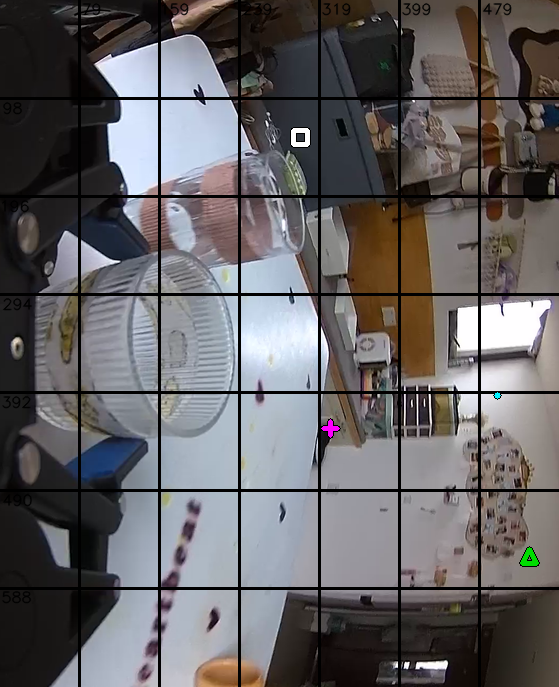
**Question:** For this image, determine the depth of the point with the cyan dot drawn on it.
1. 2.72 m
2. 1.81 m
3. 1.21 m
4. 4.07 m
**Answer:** 1.

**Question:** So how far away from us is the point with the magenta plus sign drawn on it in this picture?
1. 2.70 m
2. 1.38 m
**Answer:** 1.

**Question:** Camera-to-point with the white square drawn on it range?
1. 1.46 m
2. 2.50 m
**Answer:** 1.

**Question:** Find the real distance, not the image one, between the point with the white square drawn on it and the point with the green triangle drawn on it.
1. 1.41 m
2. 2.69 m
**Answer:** 2.

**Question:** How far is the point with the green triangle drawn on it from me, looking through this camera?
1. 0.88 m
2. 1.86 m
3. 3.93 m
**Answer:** 2.

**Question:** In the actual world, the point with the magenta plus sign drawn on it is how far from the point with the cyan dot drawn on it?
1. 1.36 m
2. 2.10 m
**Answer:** 1.

